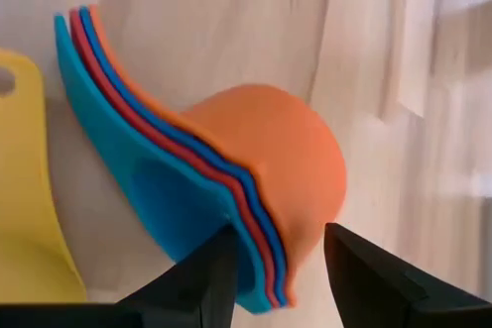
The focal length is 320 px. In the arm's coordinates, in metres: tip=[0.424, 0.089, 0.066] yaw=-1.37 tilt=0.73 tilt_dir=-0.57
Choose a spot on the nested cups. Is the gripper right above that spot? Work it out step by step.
Nested cups: pixel (236, 198)
Spot straight below the gripper: (284, 234)
Offset right in the image ≈ -0.019 m
Offset up in the image ≈ 0.012 m
Image right, in the arm's axes = (cos(yaw), sin(yaw)) = (cos(-1.37), sin(-1.37)) = (0.199, -0.980)
Image up, in the arm's axes = (-sin(yaw), cos(yaw)) = (0.980, 0.199)
Move = offset right · image right + offset up · image up = -0.019 · (0.199, -0.980) + 0.012 · (0.980, 0.199) = (0.008, 0.021) m
Target = tip + move = (0.424, 0.089) + (0.008, 0.021) = (0.432, 0.110) m
Length of the move = √(0.008² + 0.021²) = 0.022 m
Lined up (within 0.02 m)? 0.022 ≥ 0.02, so no
